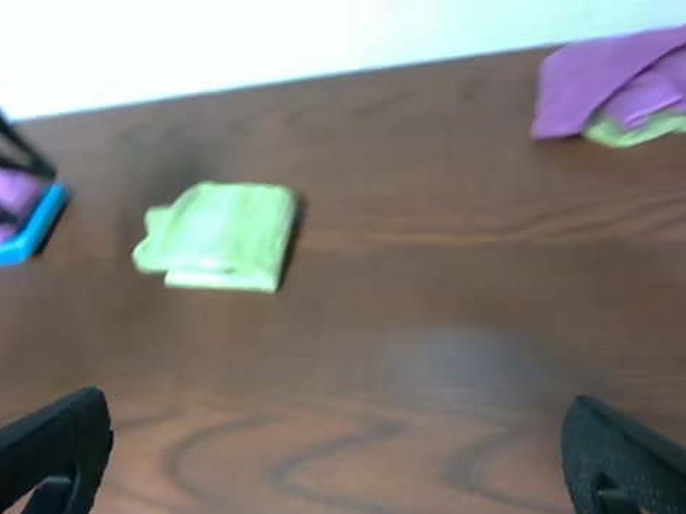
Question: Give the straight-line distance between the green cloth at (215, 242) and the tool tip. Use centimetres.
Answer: Roughly 40.8cm.

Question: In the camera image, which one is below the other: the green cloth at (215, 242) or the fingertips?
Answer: The fingertips.

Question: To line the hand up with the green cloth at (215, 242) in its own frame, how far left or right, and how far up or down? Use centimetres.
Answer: Left by 12.2cm and down by 11.5cm.

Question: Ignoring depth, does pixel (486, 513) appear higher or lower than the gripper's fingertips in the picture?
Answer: Lower.

